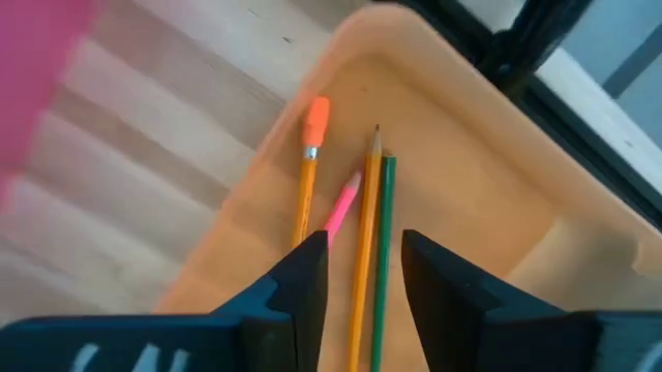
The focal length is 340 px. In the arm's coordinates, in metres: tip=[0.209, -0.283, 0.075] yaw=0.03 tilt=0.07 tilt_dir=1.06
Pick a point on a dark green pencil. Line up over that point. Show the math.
Dark green pencil: at (387, 182)
Spot straight below the gripper: (351, 176)
Gap right in the image ≈ 0.020 m
Gap up in the image ≈ -0.003 m
Image right, in the arm's axes = (cos(yaw), sin(yaw)) = (cos(0.03), sin(0.03)) = (1.000, 0.030)
Image up, in the arm's axes = (-sin(yaw), cos(yaw)) = (-0.030, 1.000)
Move = gap right × image right + gap up × image up = 0.020 × (1.000, 0.030) + (-0.003) × (-0.030, 1.000) = (0.020, -0.002) m
Goal = tip + move = (0.209, -0.283) + (0.020, -0.002) = (0.229, -0.285) m
Length of the move = √(0.020² + (-0.002)²) = 0.02010 m
Lined up already (within 0.02 m)? 0.02010 ≥ 0.02, so no
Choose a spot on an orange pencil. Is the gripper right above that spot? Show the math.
Orange pencil: at (373, 160)
Spot straight below the gripper: (351, 176)
Gap right in the image ≈ 0.012 m
Gap up in the image ≈ 0.010 m
Image right, in the arm's axes = (cos(yaw), sin(yaw)) = (cos(0.03), sin(0.03)) = (1.000, 0.030)
Image up, in the arm's axes = (-sin(yaw), cos(yaw)) = (-0.030, 1.000)
Move = gap right × image right + gap up × image up = 0.012 × (1.000, 0.030) + 0.010 × (-0.030, 1.000) = (0.012, 0.010) m
Goal = tip + move = (0.209, -0.283) + (0.012, 0.010) = (0.221, -0.273) m
Length of the move = √(0.012² + 0.010²) = 0.016 m
Lined up (within 0.02 m)? 0.016 < 0.02, so yes
